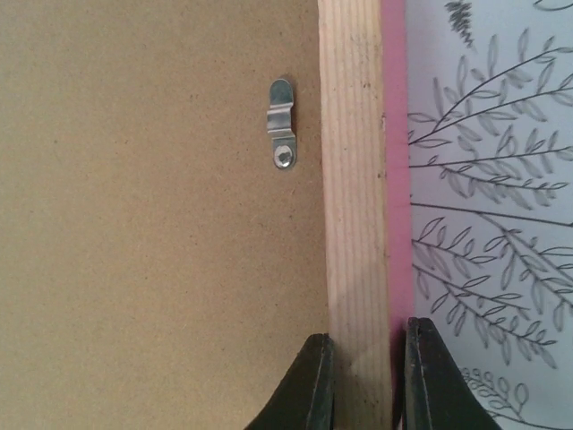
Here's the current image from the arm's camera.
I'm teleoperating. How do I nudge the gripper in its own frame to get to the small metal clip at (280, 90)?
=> left: 0.9 inches, then up: 2.3 inches, then forward: 1.8 inches
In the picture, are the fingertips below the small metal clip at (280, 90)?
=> yes
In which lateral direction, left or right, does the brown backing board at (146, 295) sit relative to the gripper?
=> left
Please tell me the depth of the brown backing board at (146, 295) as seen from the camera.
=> about 5.4 inches
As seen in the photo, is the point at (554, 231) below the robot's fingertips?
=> no
